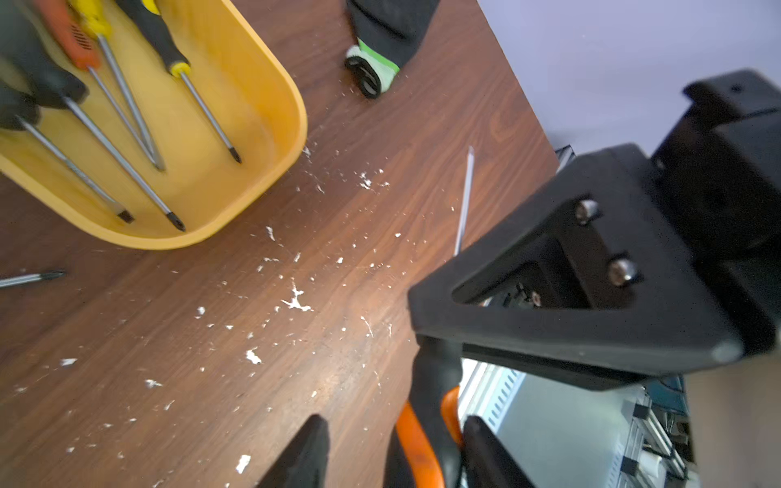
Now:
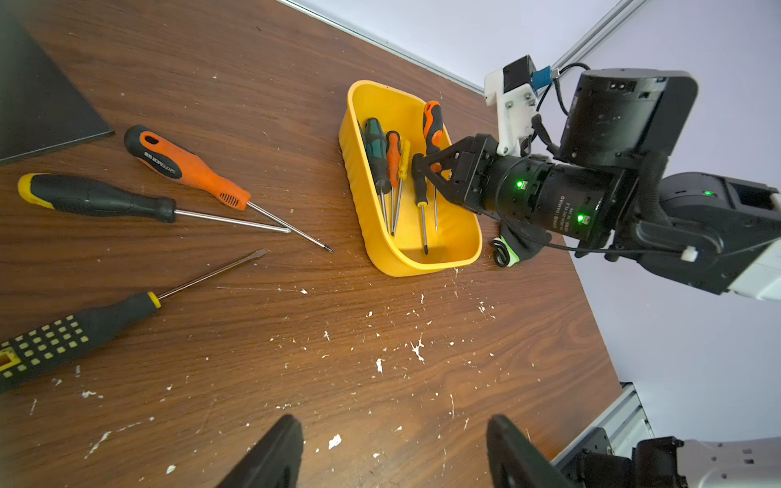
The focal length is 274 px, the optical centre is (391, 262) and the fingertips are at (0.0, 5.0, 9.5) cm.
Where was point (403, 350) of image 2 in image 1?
[276, 317]
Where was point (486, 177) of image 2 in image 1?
out of view
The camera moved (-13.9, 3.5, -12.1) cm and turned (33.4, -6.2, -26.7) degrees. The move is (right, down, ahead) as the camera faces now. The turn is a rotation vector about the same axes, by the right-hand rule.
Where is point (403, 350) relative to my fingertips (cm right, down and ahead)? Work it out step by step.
Same point in image 1: (276, 317)
Lens distortion: small
Without the rotation = (276, 317) rotated by (-33.4, 6.2, 26.7) degrees = (227, 440)
Parallax in x = 227 − 403 = -176 px
Pixels from centre = 227 − 391 = -164 px
Depth = (focal length × move right − pixels from centre × move ahead) / parallax = (274 × (-13.9) − (-164) × (-12.1)) / (-176) = (-3808.6 − 1984.4) / (-176) = -5793 / (-176) = 32.9 cm
Right of the camera ≈ 1.5 cm
Down from the camera ≈ 9.8 cm
Offset = (right, down, depth) − fingertips = (1.5, 9.8, 32.9) − (0.0, 5.0, 9.5) = (1.5, 4.8, 23.4) cm
Would closing now pinch that exact spot? no
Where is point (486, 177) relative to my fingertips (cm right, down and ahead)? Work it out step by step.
Same point in image 1: out of view, so can't triangulate
Depth by eye ≈ 28.8 cm
Right of the camera ≈ 10.0 cm
Down from the camera ≈ -8.4 cm
Offset = (right, down, depth) − fingertips = (10.0, -8.4, 28.8) − (0.0, 5.0, 9.5) = (10.0, -13.4, 19.3) cm
Would closing now pinch that exact spot? no
